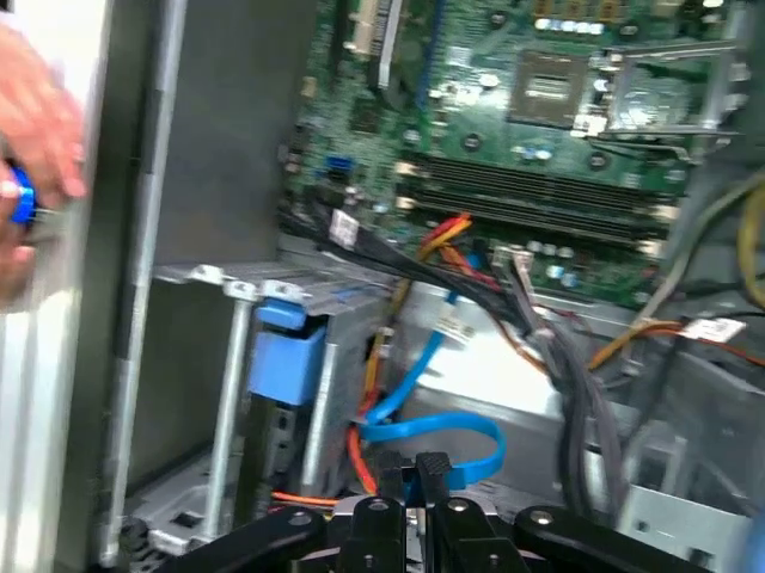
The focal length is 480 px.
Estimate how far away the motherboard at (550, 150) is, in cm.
28.8
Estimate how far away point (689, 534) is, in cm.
15.1
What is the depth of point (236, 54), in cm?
23.8
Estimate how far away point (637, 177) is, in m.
0.275
